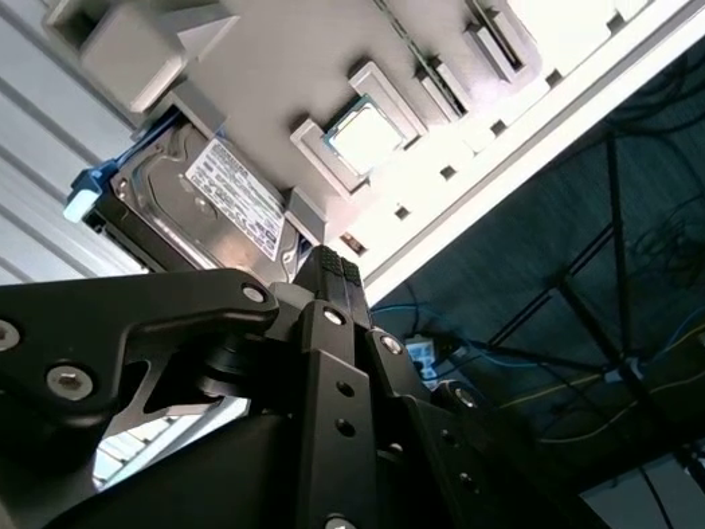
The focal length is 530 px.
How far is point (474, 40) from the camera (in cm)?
29.8
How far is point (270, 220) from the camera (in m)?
0.31
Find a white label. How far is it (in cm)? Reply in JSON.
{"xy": [215, 173], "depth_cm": 28.4}
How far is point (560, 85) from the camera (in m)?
0.32
